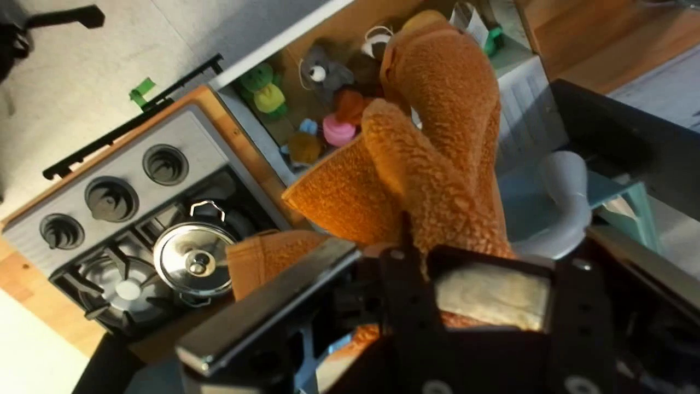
### What is the true 3D distance from the spot at pixel column 295, row 133 to the spot at pixel column 145, row 238?
about 22.0 cm

### In three-dimensional space, how far apart are the spot at pixel column 281, row 285 and the spot at pixel column 472, row 351?
about 5.1 cm

### How much distance separates the camera from the spot at pixel column 472, row 351?
about 8.6 cm

### Guess how far the spot at pixel column 100, row 318 is from the lens.
about 52.1 cm

### With the spot at pixel column 281, row 285 as zero, what's the depth of the spot at pixel column 145, row 238?
about 36.8 cm

